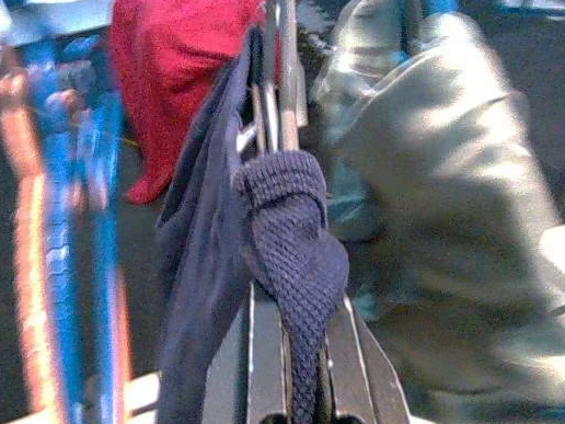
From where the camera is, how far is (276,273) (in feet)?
0.263

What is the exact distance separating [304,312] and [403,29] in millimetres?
142

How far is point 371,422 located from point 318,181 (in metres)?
0.046

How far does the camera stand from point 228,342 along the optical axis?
0.246ft

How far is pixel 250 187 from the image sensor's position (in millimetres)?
90

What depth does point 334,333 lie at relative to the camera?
75 millimetres

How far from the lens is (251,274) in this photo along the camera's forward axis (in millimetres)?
87

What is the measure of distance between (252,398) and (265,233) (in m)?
0.031

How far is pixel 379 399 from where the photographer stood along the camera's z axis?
0.222 ft

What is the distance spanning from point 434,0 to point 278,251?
0.416ft

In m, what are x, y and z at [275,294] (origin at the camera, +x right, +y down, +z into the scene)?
(-0.001, 0.015, 0.079)

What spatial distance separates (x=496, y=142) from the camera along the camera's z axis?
5.22 inches

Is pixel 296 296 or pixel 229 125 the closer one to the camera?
pixel 296 296

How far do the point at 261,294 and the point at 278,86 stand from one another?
0.071 meters

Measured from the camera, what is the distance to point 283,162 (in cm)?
9.1

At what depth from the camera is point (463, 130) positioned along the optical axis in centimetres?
13.4

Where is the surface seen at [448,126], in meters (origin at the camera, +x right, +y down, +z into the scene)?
(0.050, -0.026, 0.137)

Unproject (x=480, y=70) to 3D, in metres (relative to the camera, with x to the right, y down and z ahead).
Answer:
(0.059, -0.042, 0.137)

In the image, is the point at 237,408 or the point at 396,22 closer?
the point at 237,408

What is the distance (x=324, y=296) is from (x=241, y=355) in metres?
0.017
